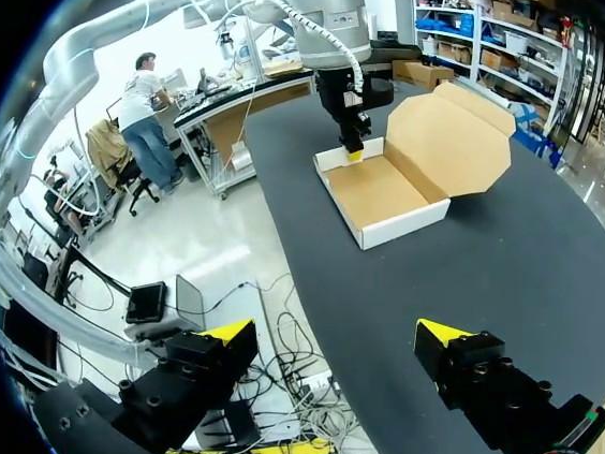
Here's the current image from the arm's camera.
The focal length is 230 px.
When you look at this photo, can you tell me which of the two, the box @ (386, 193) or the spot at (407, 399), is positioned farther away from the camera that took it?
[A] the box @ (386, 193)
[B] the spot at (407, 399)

A

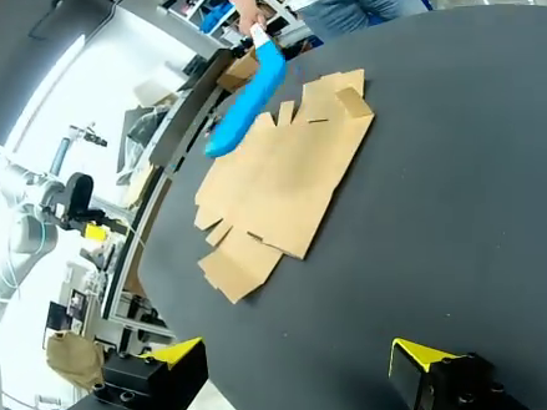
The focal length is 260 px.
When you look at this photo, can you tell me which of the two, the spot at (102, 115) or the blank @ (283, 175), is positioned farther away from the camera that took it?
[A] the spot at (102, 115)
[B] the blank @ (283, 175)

A

